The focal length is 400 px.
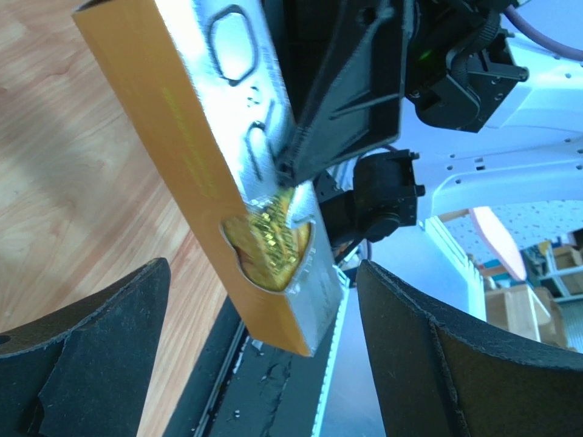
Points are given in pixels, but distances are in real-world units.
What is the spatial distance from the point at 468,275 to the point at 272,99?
0.89m

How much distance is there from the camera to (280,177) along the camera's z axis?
17.2 cm

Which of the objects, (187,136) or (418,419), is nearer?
(418,419)

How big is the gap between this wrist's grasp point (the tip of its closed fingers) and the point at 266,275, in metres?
0.03

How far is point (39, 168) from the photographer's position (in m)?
0.29

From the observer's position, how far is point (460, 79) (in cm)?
28.3

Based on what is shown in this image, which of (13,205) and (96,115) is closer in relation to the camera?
(13,205)

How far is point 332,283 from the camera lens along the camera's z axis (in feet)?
0.73

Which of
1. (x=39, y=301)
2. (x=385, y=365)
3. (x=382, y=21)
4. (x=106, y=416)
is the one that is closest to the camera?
(x=106, y=416)

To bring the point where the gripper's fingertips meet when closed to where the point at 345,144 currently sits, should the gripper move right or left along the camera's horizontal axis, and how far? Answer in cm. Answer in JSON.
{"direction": "right", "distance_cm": 3.6}

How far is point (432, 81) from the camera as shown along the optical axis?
0.28 metres

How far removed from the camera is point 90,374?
7.9 centimetres

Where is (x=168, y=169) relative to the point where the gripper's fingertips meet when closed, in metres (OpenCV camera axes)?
(-0.040, -0.041, 0.011)

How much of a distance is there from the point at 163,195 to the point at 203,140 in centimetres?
25.0

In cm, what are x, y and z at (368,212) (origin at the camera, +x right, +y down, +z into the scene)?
(8.5, -0.6, 44.5)

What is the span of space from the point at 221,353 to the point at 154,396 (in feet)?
0.26

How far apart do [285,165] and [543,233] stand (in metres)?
2.71

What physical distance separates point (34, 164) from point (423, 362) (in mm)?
315

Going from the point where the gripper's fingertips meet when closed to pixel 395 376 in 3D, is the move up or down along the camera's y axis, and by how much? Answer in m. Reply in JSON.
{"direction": "down", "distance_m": 0.023}

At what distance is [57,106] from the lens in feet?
1.06

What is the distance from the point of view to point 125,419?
0.10 meters

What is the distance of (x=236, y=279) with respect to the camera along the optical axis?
193mm

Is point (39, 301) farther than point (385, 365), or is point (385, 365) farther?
point (39, 301)

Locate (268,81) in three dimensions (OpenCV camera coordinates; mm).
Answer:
(-9, -55, 159)

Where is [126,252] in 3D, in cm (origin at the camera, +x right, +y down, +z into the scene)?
(-14.1, 2.9, 32.7)

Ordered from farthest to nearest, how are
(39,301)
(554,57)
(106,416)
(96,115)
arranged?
(96,115)
(554,57)
(39,301)
(106,416)

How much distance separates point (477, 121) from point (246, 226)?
0.785 feet
